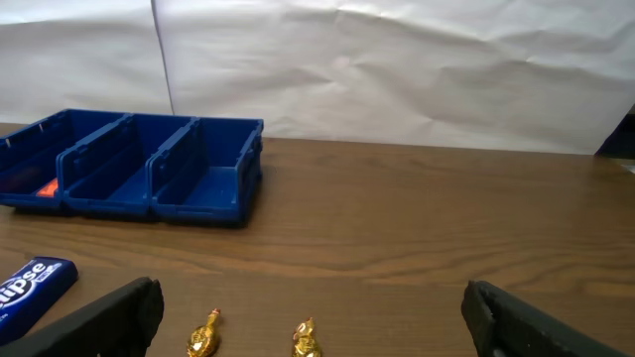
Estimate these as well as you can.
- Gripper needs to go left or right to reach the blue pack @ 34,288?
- Left.
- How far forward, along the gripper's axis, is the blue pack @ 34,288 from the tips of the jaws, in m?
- Approximately 0.114 m.
